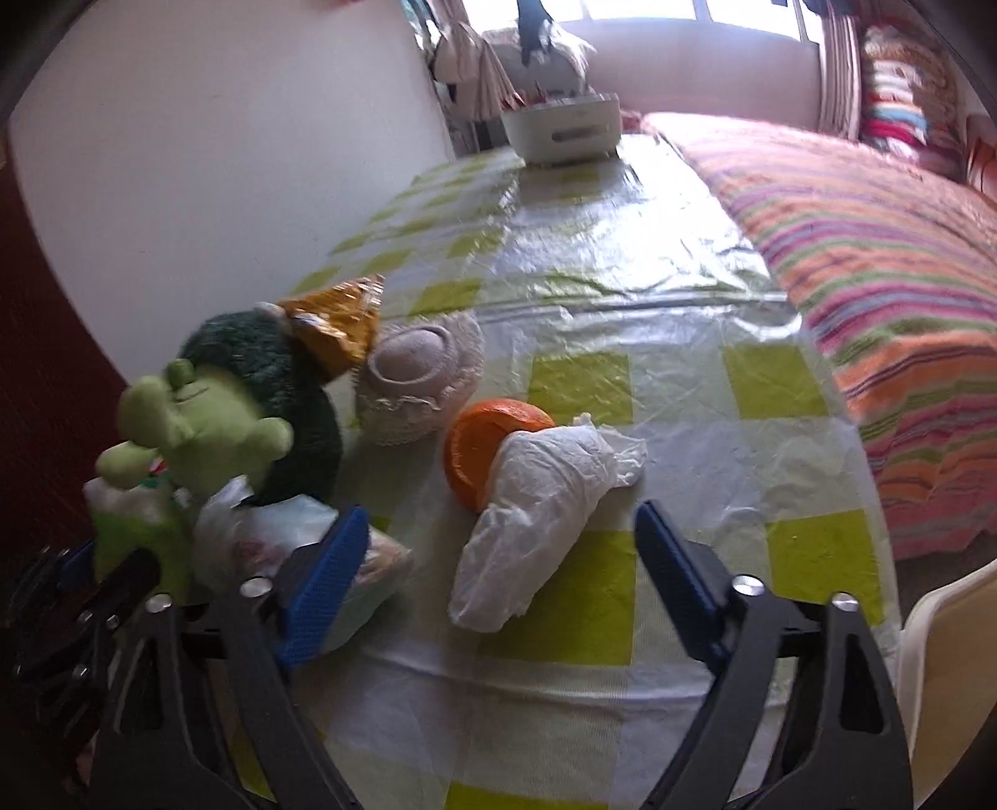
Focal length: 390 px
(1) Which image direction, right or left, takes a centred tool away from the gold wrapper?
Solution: right
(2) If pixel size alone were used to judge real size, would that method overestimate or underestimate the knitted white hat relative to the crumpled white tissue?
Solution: underestimate
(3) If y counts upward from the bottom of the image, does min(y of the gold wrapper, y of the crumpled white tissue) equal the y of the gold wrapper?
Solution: no
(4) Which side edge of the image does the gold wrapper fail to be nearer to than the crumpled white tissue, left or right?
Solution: right
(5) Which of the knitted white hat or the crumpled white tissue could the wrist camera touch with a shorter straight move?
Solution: the crumpled white tissue
